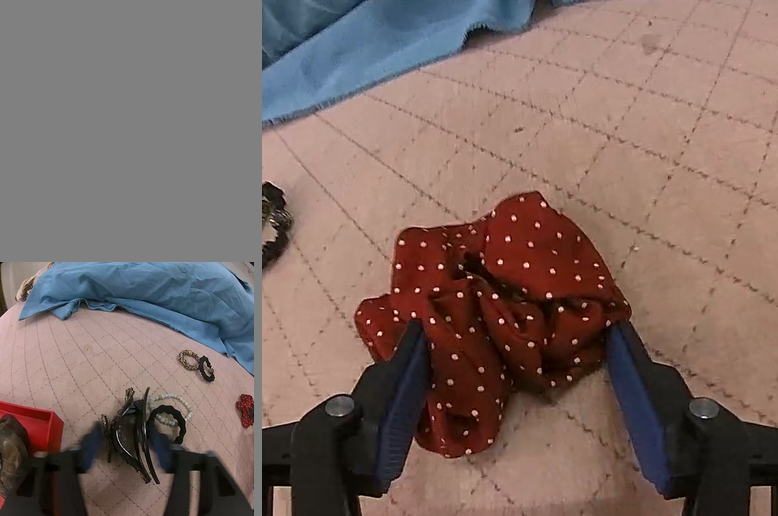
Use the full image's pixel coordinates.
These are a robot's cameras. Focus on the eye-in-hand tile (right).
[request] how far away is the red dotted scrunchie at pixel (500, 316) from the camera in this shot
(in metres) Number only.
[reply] 0.110
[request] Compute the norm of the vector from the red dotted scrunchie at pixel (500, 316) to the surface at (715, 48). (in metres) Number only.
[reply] 0.177
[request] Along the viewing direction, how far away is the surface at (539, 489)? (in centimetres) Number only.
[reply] 11.1
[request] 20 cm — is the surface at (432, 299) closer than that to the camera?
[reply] yes
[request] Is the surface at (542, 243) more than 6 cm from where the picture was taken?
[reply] yes
